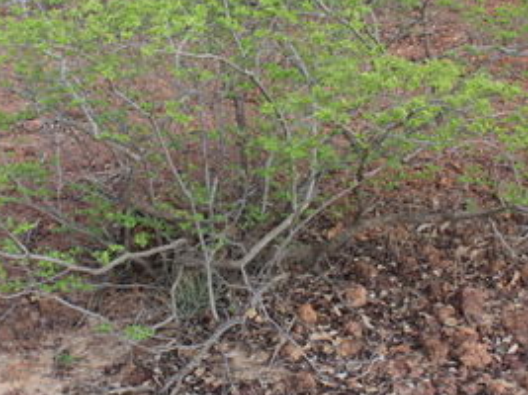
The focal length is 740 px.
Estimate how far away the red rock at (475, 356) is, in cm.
363.7
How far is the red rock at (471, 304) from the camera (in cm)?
405.9
